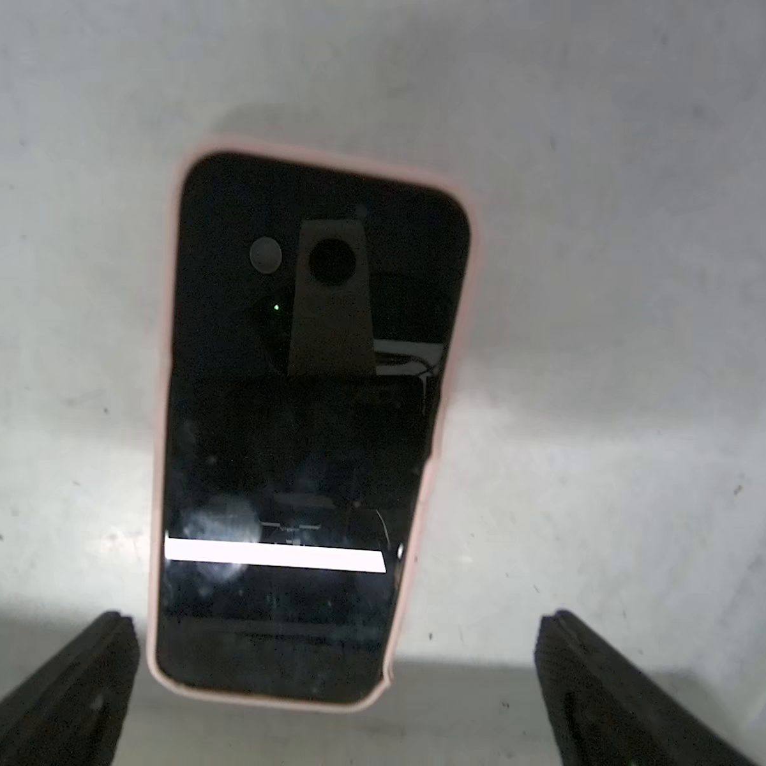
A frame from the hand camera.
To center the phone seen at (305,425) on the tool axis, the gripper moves 14 mm to the left and 26 mm up.
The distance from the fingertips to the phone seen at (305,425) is 47 mm.
